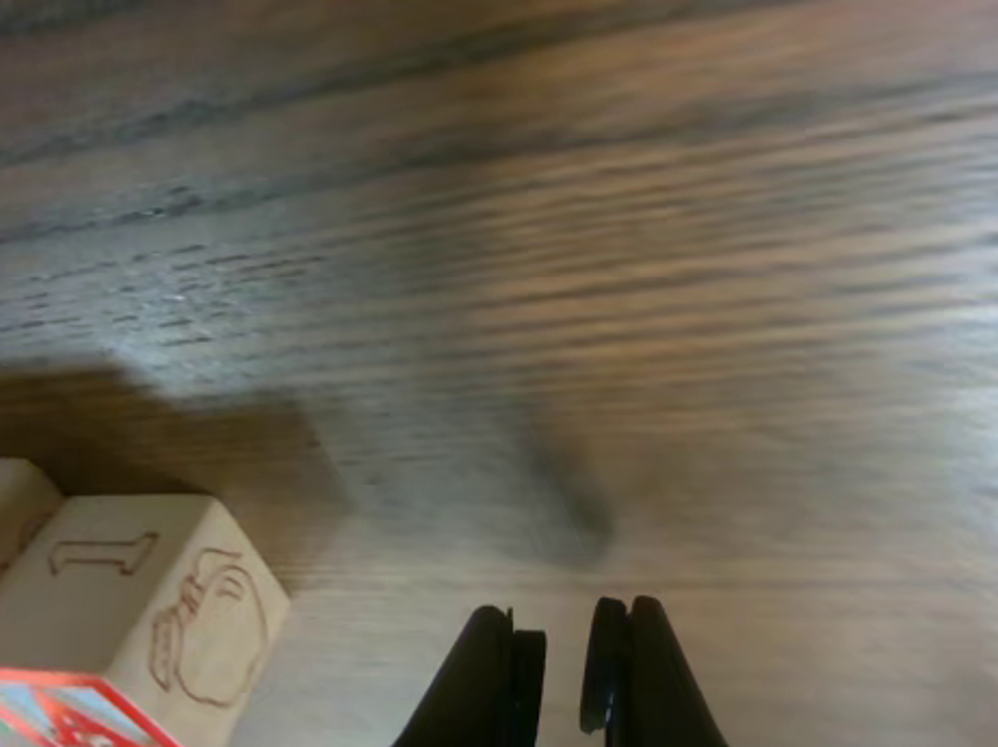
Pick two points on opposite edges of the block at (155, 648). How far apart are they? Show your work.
Real span ≈ 4.1 cm
Edge pixels: (30, 546), (238, 716)
Apparent span = √((238 - 30)² + (716 - 546)²) = 269 px
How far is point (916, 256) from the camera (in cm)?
6.6
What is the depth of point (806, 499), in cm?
8.9
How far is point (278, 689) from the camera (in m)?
0.153
